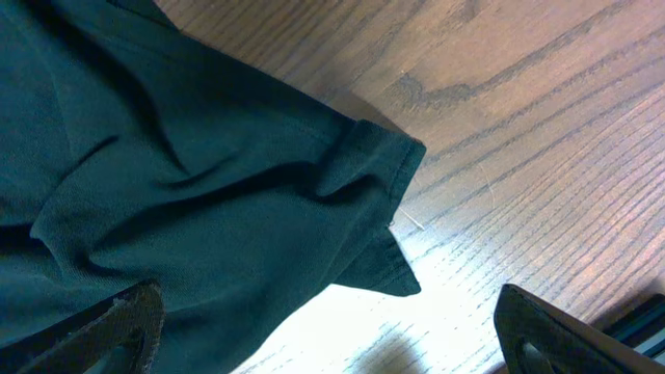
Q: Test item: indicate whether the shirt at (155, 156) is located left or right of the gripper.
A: left
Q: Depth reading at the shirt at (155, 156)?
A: 0.192 metres
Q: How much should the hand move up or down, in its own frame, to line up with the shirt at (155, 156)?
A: up: 0.007 metres
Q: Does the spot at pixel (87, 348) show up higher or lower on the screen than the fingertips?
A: lower
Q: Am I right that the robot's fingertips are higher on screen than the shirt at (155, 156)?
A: no
